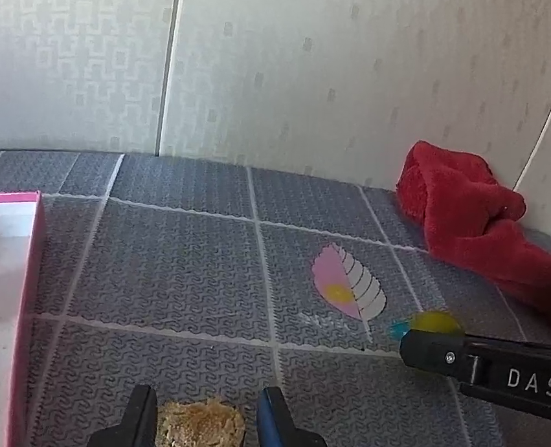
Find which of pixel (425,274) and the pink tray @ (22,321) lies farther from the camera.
pixel (425,274)
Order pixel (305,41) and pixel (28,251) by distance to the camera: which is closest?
pixel (28,251)
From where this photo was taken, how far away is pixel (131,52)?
27.2 cm
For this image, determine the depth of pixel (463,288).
28.1 cm
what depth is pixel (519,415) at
19.1 cm
